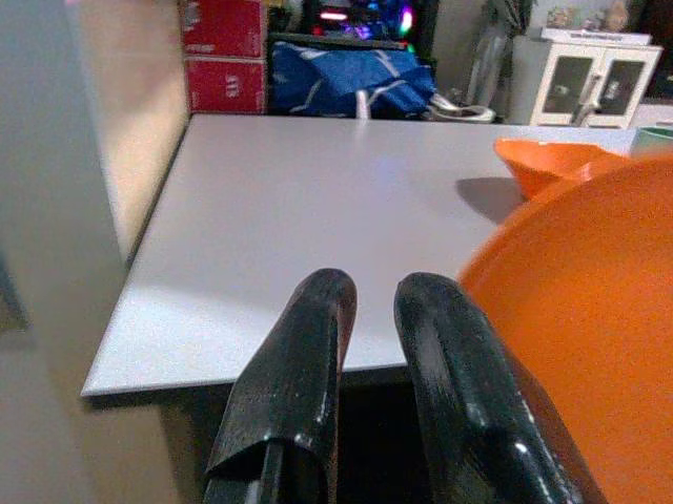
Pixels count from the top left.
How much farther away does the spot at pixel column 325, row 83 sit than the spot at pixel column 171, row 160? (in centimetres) approximately 25.8 centimetres
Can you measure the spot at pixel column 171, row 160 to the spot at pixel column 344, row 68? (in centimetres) approximately 43.7 centimetres
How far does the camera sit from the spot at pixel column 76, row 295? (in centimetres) approximately 33.9 centimetres
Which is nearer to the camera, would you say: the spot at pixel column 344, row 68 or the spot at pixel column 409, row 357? the spot at pixel column 409, row 357
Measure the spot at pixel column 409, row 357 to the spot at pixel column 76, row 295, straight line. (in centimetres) approximately 33.8 centimetres
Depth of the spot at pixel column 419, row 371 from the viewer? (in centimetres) approximately 7.9 centimetres
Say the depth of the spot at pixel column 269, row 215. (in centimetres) approximately 43.7 centimetres
